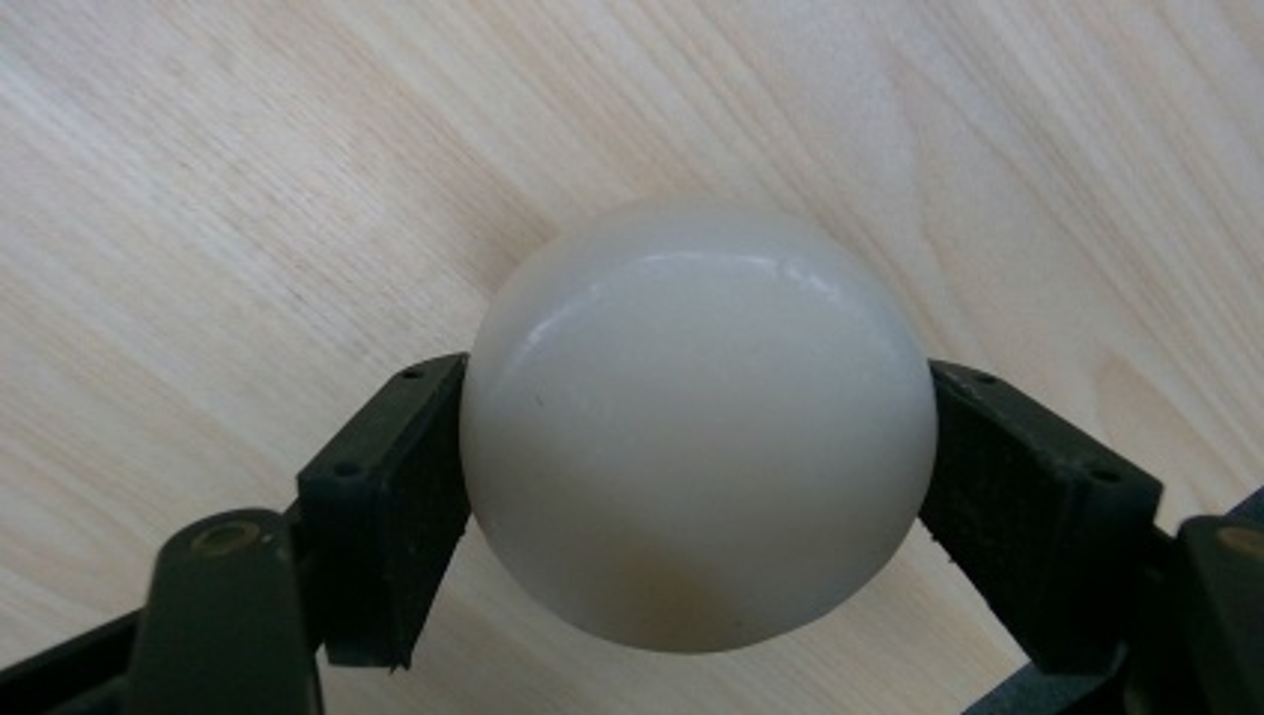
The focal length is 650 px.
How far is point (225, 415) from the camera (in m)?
0.14
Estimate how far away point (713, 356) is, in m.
0.07
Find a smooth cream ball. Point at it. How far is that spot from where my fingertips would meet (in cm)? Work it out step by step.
Where the fingertips would meet: at (681, 407), depth ~ 11.2 cm
Smooth cream ball: at (699, 397), depth ~ 7.2 cm
Ahead = object depth - fingertip depth = 7.2 - 11.2 = -4.0 cm
Right of the fingertips ~ -0.1 cm
Down from the fingertips ~ -0.4 cm
Straight-line distance = sqrt(ahead**2 + right**2 + down**2) = sqrt((-4.0)**2 + (-0.1)**2 + (-0.4)**2) = 4.0 cm
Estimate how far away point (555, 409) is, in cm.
7.4
